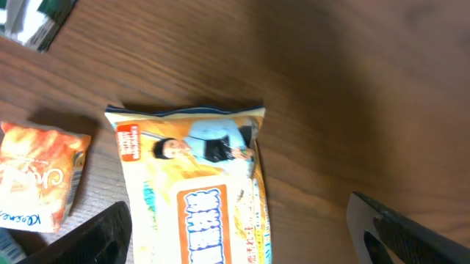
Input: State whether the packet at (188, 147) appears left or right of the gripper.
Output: Left
